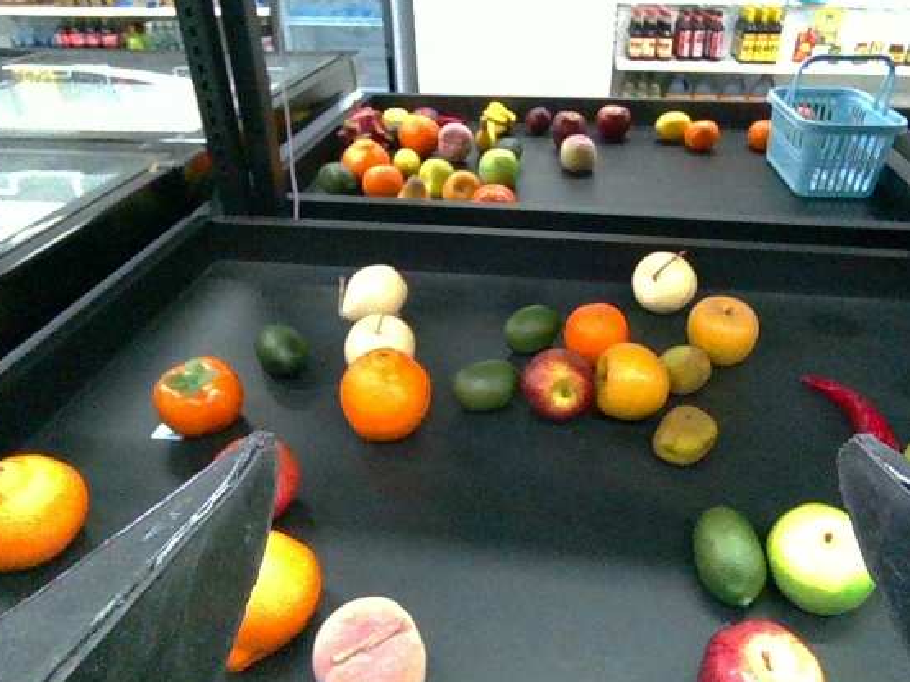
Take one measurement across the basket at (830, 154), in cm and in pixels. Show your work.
Real size: about 27.2 cm
Edge pixels: (773, 124), (906, 128)
Size in the image = sqrt((906 - 773)^2 + (128 - 124)^2) = 133 px
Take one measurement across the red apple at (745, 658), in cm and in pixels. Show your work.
Real size: about 7.4 cm
Edge pixels: (702, 658), (815, 658)
Size in the image = 815 - 702 = 113 px
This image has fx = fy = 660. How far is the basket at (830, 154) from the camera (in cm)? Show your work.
Depth = focal length * real size / size in the image = 660 * 27.2 / 133 = 135.0 cm
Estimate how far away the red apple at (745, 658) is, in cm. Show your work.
Depth = focal length * real size / size in the image = 660 * 7.4 / 113 = 43.2 cm
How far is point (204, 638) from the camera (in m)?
0.081
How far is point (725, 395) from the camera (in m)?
0.779
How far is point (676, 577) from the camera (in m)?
0.565
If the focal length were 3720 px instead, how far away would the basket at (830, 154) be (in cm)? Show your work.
Depth = focal length * real size / size in the image = 3720 * 27.2 / 133 = 760.8 cm
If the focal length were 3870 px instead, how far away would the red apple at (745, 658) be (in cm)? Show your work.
Depth = focal length * real size / size in the image = 3870 * 7.4 / 113 = 253.4 cm
